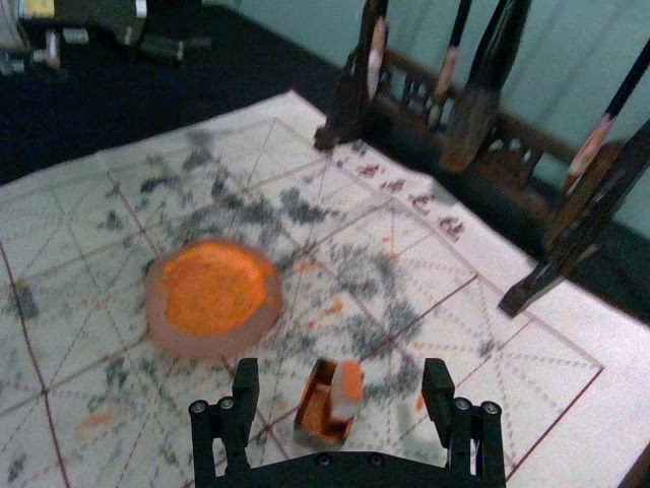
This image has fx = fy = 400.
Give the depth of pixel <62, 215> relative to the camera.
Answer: Approximately 34.6 cm.
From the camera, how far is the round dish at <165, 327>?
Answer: Approximately 25.8 cm.
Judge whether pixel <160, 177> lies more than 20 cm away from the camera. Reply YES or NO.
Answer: YES.
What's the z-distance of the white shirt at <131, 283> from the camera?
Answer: White shirt not visible.
